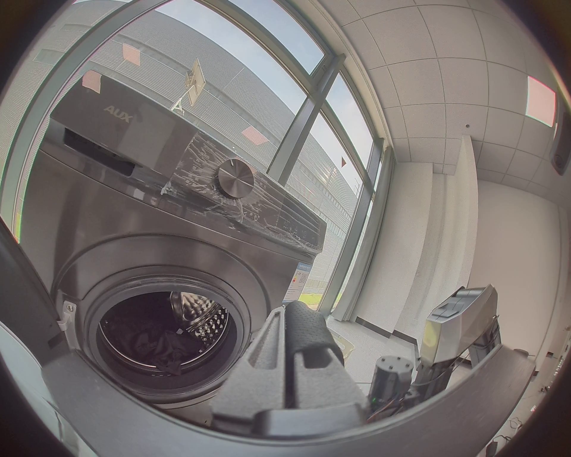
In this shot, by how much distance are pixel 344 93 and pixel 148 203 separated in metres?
2.040

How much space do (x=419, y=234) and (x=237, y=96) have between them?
257.2 centimetres

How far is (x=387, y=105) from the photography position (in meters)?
1.379

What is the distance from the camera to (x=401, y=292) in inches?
67.41

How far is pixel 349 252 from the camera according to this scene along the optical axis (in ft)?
6.282

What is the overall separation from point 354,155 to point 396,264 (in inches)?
62.19

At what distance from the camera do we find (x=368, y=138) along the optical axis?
1.894 meters

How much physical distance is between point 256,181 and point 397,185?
2.712 metres

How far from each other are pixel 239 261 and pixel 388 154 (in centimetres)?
276.8

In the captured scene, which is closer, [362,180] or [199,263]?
[199,263]

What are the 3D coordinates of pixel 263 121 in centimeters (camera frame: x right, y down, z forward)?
(-14.3, -69.8, 88.3)

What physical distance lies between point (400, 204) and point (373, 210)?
1.713 ft

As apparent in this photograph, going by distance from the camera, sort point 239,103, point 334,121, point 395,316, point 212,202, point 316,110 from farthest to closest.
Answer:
1. point 395,316
2. point 334,121
3. point 316,110
4. point 239,103
5. point 212,202

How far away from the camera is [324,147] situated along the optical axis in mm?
1283

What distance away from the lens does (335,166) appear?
1.460 m

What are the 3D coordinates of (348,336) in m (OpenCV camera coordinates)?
(0.731, 1.240, 1.476)

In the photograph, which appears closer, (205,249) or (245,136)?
(205,249)

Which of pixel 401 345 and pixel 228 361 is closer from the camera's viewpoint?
pixel 228 361

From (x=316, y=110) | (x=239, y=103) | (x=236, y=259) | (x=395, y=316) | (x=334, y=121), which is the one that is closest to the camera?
(x=236, y=259)

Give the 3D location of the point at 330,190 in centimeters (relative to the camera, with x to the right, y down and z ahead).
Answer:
(44.6, -36.8, 146.7)

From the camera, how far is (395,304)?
1.710 metres

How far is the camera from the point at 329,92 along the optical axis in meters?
1.139

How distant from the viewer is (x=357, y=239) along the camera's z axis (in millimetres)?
1910
